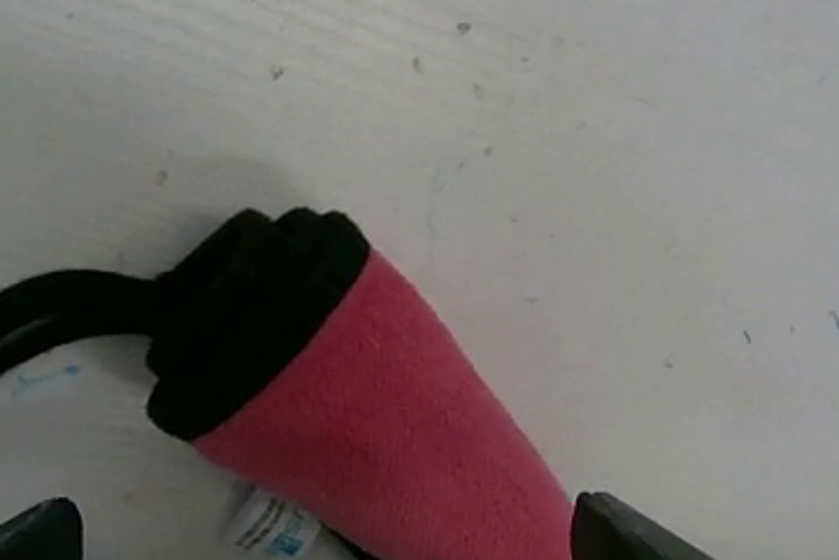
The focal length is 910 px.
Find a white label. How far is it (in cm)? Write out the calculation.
Position in the image: (273, 528)
Edge pixels: (237, 512), (310, 548)
Size in pixels = √((310 - 237)² + (548 - 512)²) = 81 px
Real size ≈ 2.2 cm
Depth = focal length · real size / size in pixels = 910 · 2.2 / 81 = 24.7 cm
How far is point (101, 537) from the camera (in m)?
0.223
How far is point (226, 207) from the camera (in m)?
0.214
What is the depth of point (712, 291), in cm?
28.1
